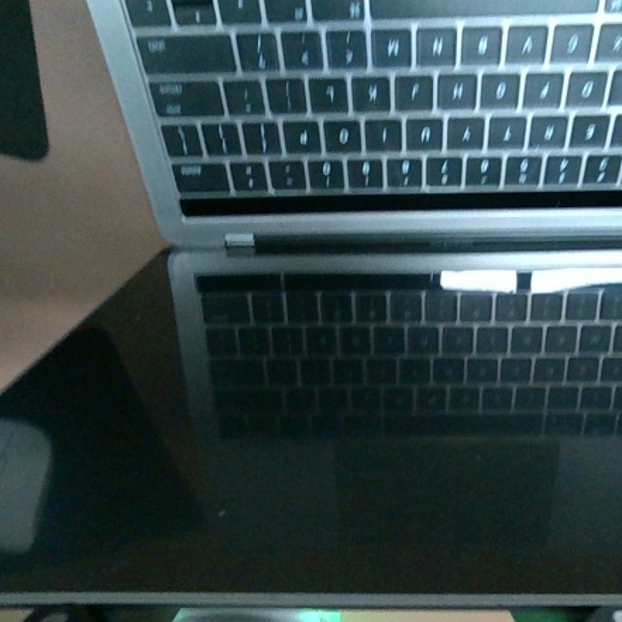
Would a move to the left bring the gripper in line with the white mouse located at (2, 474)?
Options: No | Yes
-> Yes
